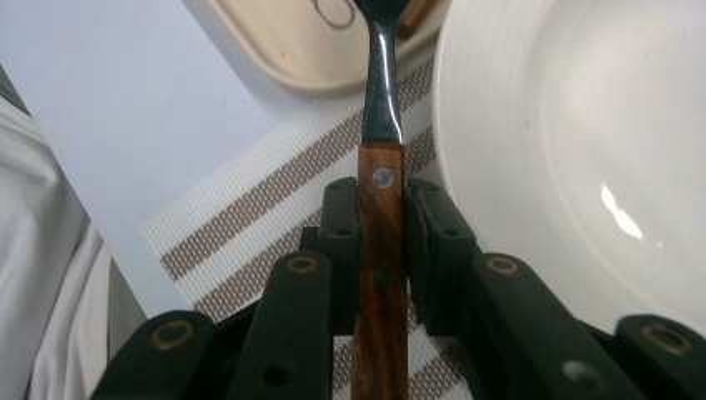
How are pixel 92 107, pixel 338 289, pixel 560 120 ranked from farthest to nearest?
pixel 92 107
pixel 560 120
pixel 338 289

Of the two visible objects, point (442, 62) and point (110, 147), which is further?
point (110, 147)

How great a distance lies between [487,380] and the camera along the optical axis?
65mm

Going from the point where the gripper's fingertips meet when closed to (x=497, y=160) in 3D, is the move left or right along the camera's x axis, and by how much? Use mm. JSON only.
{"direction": "right", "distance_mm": 34}

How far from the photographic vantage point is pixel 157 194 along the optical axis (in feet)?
0.47

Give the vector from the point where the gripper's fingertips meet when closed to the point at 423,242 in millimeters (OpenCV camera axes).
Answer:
(7, 3, -33)

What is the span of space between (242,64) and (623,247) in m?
0.16

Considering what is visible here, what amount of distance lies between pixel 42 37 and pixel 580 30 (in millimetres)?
222

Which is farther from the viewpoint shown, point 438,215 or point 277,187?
point 277,187

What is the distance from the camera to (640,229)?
126 millimetres

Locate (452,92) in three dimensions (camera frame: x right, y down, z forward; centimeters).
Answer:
(3.0, -3.2, 10.8)

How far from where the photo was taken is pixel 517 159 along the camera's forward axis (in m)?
0.11

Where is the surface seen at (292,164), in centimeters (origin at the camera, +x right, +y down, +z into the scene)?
(-2.4, -1.4, 14.3)

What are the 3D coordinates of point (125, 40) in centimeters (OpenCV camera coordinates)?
(-9.9, -6.9, 15.7)

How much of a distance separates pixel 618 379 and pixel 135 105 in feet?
0.57

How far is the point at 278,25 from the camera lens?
151 millimetres

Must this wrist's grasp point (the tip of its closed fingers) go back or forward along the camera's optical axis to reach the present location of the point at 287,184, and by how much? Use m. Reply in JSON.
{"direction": "forward", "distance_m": 0.029}

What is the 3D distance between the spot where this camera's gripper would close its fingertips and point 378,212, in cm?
1.7

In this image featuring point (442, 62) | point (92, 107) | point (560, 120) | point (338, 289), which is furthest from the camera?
point (92, 107)

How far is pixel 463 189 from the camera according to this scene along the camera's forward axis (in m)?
0.10

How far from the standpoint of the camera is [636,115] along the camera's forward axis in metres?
0.13

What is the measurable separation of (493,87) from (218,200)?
107 mm

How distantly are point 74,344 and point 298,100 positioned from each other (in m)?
0.21

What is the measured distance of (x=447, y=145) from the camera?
10.5cm

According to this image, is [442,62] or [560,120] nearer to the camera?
[442,62]

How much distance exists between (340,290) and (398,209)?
29 mm

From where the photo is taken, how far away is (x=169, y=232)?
5.55 inches
